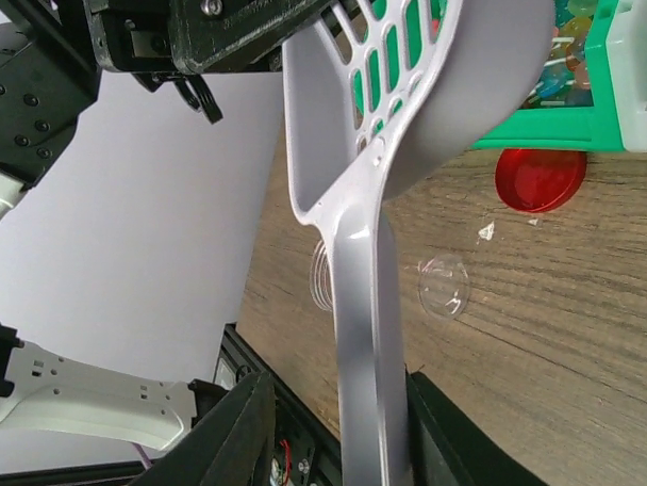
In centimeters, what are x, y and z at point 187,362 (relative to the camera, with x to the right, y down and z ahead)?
(-26.5, 23.4, 81.0)

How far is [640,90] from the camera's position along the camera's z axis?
21.0 cm

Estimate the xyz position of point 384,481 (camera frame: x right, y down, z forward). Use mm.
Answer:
(10, 40, 69)

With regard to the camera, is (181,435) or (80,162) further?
(80,162)

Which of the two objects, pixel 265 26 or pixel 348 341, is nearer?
pixel 348 341

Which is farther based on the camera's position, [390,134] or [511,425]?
[511,425]

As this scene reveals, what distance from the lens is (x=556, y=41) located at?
30.4cm

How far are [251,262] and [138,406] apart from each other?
0.375m

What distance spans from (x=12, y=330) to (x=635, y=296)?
485mm

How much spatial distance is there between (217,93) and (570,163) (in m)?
0.635

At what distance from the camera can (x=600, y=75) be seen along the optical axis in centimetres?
21.7

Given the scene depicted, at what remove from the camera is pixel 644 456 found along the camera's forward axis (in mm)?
227

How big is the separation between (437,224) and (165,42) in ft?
0.954

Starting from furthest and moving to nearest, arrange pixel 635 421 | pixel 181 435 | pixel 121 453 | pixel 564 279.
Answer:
pixel 121 453 > pixel 181 435 > pixel 564 279 > pixel 635 421

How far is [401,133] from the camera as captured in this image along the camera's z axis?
0.217ft

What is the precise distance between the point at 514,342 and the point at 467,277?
6.7 centimetres

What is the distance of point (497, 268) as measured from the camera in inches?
12.91

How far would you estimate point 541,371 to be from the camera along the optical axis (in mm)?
284

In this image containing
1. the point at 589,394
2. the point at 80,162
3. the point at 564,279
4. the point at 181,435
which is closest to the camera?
the point at 589,394

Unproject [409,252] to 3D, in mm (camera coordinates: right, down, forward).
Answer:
(86, 9, 418)

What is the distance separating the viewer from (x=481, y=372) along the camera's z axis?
32.4 cm

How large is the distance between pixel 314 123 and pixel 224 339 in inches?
29.56

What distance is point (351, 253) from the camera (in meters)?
0.084
